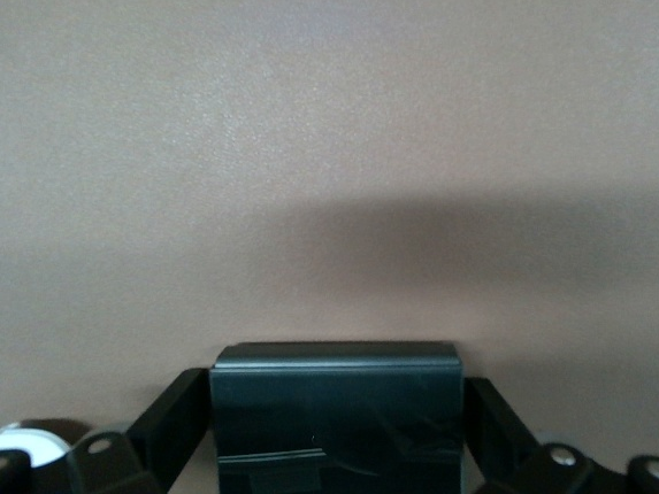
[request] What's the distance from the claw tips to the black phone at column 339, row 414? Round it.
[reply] 4 cm
